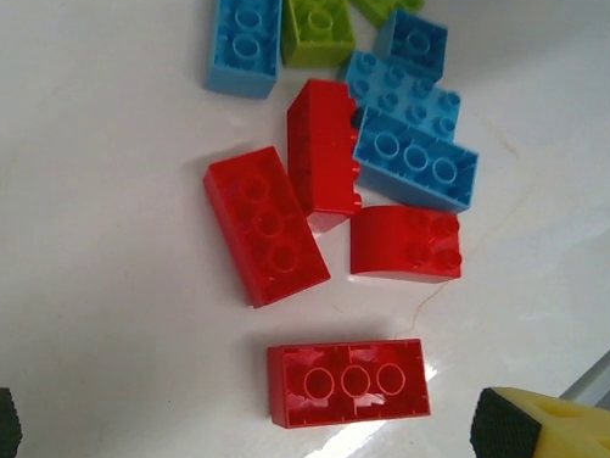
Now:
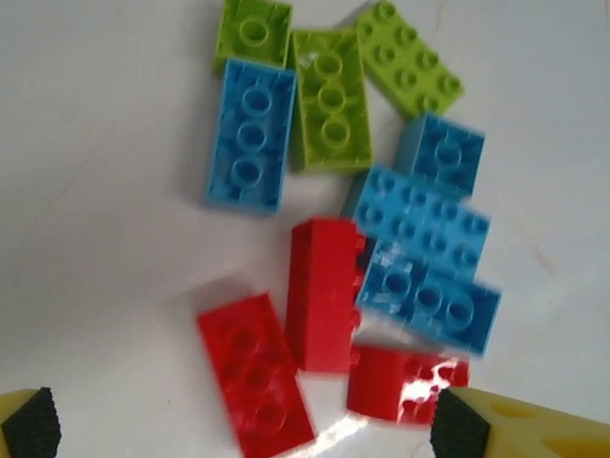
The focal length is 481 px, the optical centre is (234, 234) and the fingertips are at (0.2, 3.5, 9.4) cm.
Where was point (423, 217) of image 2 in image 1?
[403, 91]
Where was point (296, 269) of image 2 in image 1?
[294, 139]
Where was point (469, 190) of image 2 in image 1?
[439, 71]
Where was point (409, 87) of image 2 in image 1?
out of view
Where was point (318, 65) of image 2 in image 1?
out of view
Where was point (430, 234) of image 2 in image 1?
[410, 105]
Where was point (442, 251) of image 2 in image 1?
[423, 120]
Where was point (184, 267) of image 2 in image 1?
[191, 139]
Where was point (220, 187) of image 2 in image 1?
[223, 58]
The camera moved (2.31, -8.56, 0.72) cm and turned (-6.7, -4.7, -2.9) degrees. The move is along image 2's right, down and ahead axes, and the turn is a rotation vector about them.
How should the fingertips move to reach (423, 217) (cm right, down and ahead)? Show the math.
In image 1: (403, 91)
Lens distortion: small
Without the rotation = (403, 91) rotated by (6.7, 4.7, 2.9) degrees = (466, 32)
Disparity in y = 32 - 217 = -185 px
Pixels from centre = 32 - 234 = -202 px
Depth = (focal length · move down - pixels from centre · move ahead) / disparity = (481 · (-8.56) - (-202) · 0.72) / (-185) = (-4117.36 - (-145.44)) / (-185) = -3971.92 / (-185) = 21.5 cm
Right of the camera = (x - centre x) · depth / focal length = (423 - 234) · 21.5 / 481 = 8.4 cm
Down from the camera = (y - centre y) · depth / focal length = (217 - 234) · 21.5 / 481 = -0.8 cm
Offset = (right, down, depth) - fingertips = (8.4, -0.8, 21.5) - (0.2, 3.5, 9.4) = (8.2, -4.3, 12.1) cm
Between the fingers? no
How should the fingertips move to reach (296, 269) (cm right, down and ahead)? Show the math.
In image 1: (294, 139)
Lens distortion: small
Without the rotation = (294, 139) rotated by (6.7, 4.7, 2.9) degrees = (344, 81)
Disparity in y = 81 - 269 = -188 px
Pixels from centre = 81 - 234 = -153 px
Depth = (focal length · move down - pixels from centre · move ahead) / disparity = (481 · (-8.56) - (-153) · 0.72) / (-188) = (-4117.36 - (-110.16)) / (-188) = -4007.2 / (-188) = 21.3 cm
Right of the camera = (x - centre x) · depth / focal length = (296 - 234) · 21.3 / 481 = 2.7 cm
Down from the camera = (y - centre y) · depth / focal length = (269 - 234) · 21.3 / 481 = 1.5 cm
Offset = (right, down, depth) - fingertips = (2.7, 1.5, 21.3) - (0.2, 3.5, 9.4) = (2.5, -2.0, 11.9) cm
Between the fingers? no
